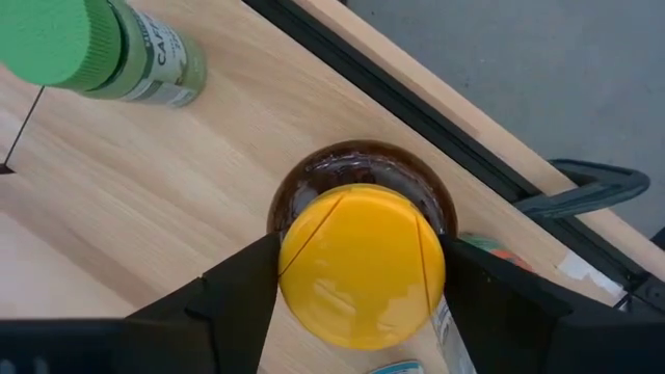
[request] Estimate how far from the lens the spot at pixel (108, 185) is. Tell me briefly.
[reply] 24.5 centimeters, roughly.
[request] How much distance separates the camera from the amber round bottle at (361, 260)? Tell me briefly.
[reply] Estimated at 8.7 centimeters.
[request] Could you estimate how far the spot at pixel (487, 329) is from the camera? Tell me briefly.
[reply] 7.8 centimeters.
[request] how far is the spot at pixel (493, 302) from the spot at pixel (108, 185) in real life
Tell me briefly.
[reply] About 26.3 centimeters apart.
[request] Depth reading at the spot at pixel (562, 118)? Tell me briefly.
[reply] Looks like 101.4 centimeters.
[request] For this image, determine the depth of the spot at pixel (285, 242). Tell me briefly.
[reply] Estimated at 9.3 centimeters.
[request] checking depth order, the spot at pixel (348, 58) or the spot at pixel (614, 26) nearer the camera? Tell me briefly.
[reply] The spot at pixel (348, 58) sits closer.
